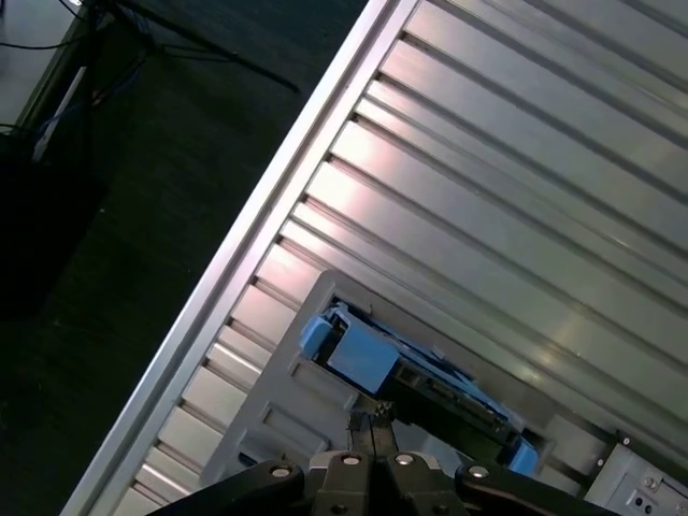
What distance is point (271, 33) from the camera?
1.205 m

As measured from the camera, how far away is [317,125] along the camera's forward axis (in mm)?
357

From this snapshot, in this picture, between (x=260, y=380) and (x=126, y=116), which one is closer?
(x=260, y=380)

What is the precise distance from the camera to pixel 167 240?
1187 mm

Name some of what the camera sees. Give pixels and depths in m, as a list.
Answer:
- disk [371, 360]: 0.192 m

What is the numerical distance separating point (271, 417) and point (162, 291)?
3.156 ft

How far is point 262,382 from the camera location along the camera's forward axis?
343mm

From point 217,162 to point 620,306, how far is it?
1.073 metres

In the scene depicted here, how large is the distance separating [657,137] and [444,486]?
0.372 meters

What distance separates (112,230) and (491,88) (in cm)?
114.9

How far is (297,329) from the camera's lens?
34.4 centimetres

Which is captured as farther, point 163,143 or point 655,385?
point 163,143

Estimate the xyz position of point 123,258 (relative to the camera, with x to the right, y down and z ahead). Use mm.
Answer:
(-623, -12, 1190)

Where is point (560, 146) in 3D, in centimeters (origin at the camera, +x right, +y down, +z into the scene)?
(17.8, -9.5, 34.6)

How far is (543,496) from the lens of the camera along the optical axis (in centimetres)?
9.8

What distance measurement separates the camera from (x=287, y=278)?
1.157 feet

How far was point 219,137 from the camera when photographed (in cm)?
119.1

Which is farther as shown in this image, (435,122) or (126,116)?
(126,116)
